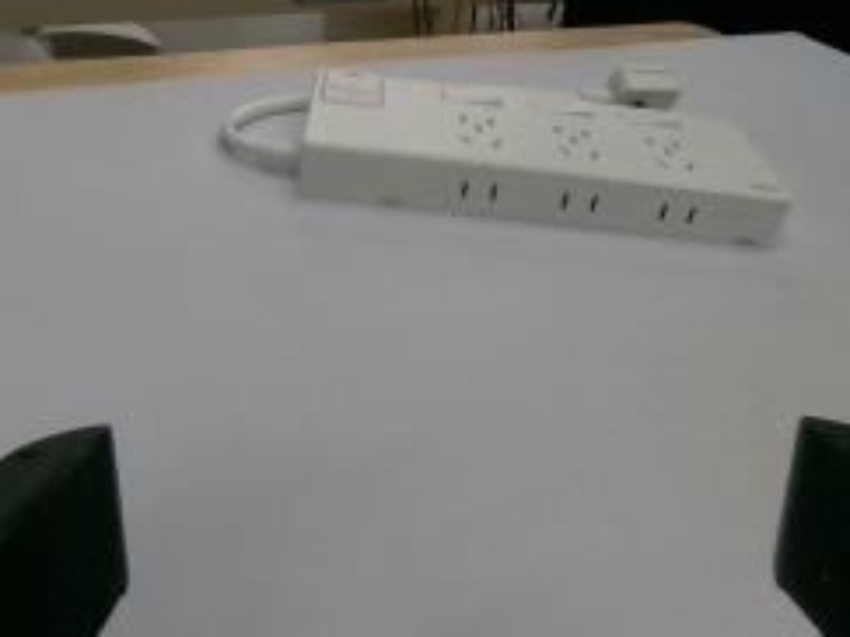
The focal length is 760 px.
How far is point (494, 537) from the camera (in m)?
0.205
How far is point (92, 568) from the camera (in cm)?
9.0
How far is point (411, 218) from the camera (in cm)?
32.6
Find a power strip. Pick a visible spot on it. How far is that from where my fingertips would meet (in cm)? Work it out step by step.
Where the fingertips would meet: pixel (436, 463), depth ≈ 11.4 cm
Power strip: pixel (491, 152), depth ≈ 32.4 cm
Ahead = object depth − fingertip depth = 32.4 − 11.4 = 21.0 cm
Right of the fingertips ≈ 4.2 cm
Down from the fingertips ≈ -11.9 cm
Distance = √(ahead² + right² + down²) = √(21.0² + 4.2² + (-11.9)²) = 24.5 cm
